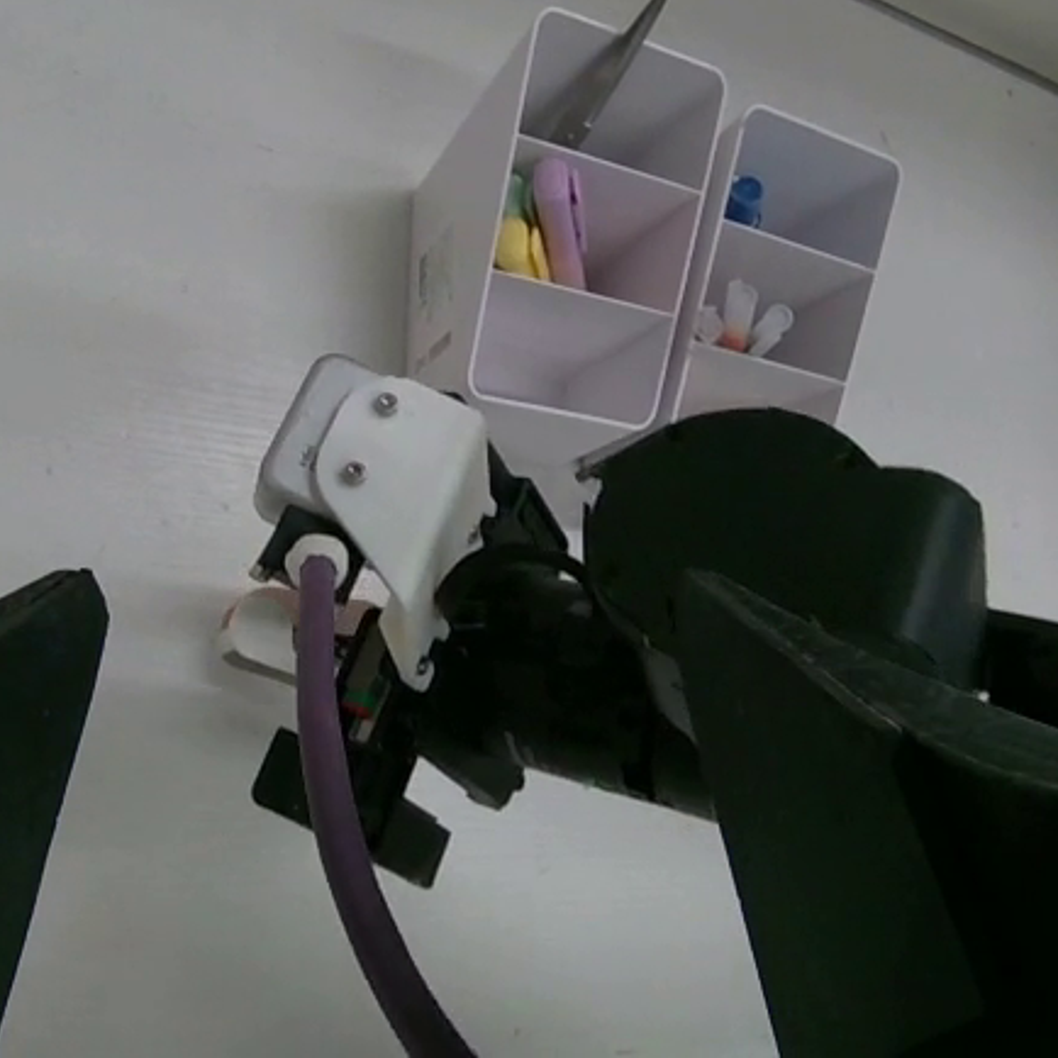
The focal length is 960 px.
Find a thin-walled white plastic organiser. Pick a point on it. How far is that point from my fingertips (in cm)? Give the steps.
Where the fingertips would meet: pixel (385, 591), depth ≈ 14.9 cm
Thin-walled white plastic organiser: pixel (559, 364), depth ≈ 46.9 cm
Ahead = object depth - fingertip depth = 46.9 - 14.9 = 32.0 cm
Right of the fingertips ≈ 7.3 cm
Down from the fingertips ≈ -7.6 cm
Distance = sqrt(ahead^2 + right^2 + down^2) = sqrt(32.0^2 + 7.3^2 + (-7.6)^2) = 33.7 cm
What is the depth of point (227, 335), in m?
0.432
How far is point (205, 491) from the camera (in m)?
0.410
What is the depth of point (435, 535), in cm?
22.0
